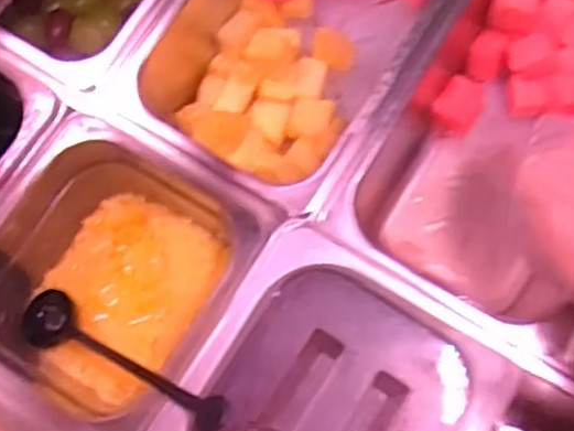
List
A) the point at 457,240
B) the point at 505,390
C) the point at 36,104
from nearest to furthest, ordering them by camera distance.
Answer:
1. the point at 505,390
2. the point at 36,104
3. the point at 457,240

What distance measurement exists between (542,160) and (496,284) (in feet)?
0.524

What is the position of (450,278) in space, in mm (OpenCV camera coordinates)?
(117, 45, 533)

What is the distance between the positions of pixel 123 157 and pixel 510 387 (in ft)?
0.918

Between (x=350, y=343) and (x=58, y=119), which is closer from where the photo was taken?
(x=350, y=343)

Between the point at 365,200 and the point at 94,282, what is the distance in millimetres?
204

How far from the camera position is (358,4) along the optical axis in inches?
22.82

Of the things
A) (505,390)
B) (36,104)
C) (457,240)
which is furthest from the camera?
(457,240)

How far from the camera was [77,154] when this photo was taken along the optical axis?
489 millimetres

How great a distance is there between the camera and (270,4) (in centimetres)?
56.4

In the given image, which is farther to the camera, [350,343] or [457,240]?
[457,240]

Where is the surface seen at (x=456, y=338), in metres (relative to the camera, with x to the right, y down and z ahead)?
(0.097, 0.070, 0.425)

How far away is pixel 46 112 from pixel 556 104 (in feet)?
1.122

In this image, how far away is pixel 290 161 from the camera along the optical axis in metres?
0.535

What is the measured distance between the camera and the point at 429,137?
552 millimetres

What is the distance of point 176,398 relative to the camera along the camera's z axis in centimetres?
42.4

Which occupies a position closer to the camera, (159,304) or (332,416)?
(332,416)

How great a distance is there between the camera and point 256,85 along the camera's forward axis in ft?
1.829

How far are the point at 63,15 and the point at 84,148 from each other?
13.7cm

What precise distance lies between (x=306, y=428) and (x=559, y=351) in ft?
0.496

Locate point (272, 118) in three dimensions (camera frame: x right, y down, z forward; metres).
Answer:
(-0.010, -0.072, 0.552)

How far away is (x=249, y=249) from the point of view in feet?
1.503

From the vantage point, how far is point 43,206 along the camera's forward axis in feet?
1.615
